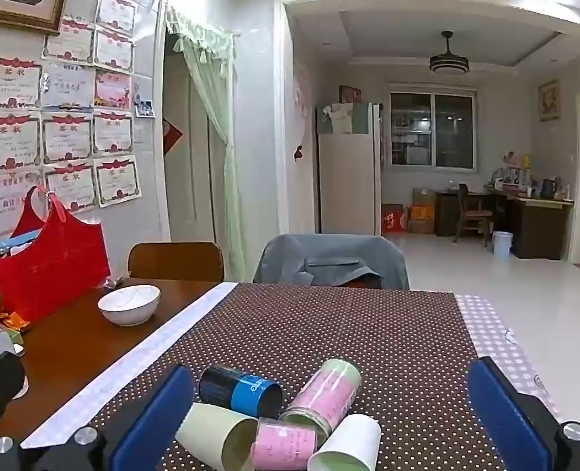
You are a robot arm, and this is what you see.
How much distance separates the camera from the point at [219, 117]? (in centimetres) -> 224.1 cm
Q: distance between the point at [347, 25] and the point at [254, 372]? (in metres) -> 3.643 m
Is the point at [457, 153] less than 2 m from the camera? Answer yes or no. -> no
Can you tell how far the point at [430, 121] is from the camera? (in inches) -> 175.9 in
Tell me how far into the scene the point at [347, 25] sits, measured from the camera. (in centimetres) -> 312.6 cm
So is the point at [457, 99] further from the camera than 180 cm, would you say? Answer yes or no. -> yes
